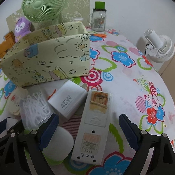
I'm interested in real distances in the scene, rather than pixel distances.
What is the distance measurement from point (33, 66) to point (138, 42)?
81.4cm

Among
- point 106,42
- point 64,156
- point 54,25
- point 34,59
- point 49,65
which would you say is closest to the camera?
point 64,156

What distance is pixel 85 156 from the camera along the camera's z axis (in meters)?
0.08

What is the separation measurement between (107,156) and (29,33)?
1.216 ft

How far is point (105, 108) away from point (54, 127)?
80 mm

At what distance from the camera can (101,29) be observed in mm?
359

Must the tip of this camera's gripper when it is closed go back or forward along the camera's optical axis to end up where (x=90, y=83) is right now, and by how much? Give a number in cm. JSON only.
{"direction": "forward", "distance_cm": 5.0}

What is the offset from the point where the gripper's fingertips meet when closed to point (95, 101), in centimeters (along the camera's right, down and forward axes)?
(0.9, -2.2, 0.3)

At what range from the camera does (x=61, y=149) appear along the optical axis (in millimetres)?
86

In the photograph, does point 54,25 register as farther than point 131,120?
Yes

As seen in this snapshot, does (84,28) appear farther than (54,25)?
No

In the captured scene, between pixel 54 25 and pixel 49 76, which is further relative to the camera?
pixel 54 25

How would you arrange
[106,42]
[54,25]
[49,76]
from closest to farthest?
[49,76], [54,25], [106,42]

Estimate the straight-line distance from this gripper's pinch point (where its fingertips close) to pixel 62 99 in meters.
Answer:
0.05

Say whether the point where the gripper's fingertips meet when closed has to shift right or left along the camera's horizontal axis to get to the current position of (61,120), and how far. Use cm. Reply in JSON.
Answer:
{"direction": "left", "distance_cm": 5.0}

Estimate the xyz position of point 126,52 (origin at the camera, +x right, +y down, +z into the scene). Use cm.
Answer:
(13.9, -12.9, 25.6)

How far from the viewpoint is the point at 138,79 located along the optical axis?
0.602 feet

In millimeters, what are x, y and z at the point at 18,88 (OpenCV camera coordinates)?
(-184, -2, 163)

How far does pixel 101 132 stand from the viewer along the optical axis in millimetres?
104

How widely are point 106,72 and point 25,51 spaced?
6.96 inches

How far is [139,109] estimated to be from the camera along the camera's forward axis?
0.14 metres

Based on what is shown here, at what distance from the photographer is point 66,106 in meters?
0.12

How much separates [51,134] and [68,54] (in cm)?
12.1

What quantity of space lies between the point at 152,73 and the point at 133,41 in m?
0.56

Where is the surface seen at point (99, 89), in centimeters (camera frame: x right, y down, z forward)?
(2.3, 0.4, 16.8)

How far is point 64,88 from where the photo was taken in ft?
0.46

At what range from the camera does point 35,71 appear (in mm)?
140
